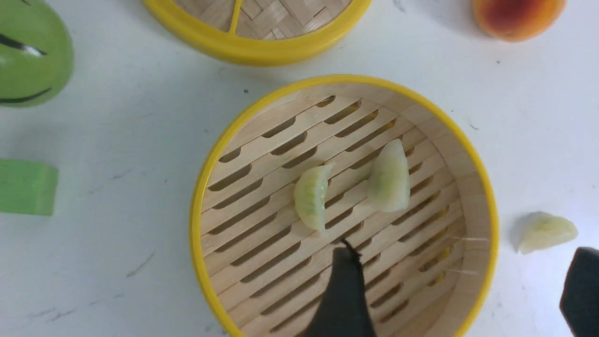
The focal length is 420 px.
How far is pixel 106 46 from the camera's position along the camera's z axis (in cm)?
33.1

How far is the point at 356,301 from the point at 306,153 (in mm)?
245

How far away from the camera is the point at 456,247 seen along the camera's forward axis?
339mm

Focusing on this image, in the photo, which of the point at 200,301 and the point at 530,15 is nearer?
the point at 200,301

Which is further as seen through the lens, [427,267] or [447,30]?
[447,30]

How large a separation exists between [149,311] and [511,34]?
1.258 ft

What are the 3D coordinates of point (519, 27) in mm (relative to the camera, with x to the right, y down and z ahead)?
(191, -128, 372)

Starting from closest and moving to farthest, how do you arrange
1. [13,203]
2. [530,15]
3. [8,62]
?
1. [8,62]
2. [13,203]
3. [530,15]

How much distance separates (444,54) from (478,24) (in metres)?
0.052

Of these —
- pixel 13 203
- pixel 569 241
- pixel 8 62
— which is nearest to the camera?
pixel 8 62

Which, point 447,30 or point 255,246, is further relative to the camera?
point 447,30

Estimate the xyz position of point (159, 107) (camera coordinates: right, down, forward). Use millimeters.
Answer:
(-112, -52, 334)

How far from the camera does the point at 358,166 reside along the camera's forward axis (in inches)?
13.22

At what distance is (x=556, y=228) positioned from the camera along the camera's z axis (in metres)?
0.377

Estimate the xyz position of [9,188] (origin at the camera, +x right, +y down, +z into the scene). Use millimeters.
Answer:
(-188, 9, 272)

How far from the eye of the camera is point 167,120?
13.17 inches

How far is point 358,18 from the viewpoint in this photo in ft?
1.204

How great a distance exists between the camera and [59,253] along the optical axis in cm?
30.6

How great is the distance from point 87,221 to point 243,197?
0.116 m

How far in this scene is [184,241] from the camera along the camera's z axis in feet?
1.070

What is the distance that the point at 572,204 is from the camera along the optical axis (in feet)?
1.357

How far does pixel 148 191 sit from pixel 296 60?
0.524 feet

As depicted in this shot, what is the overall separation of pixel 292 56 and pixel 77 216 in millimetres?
204
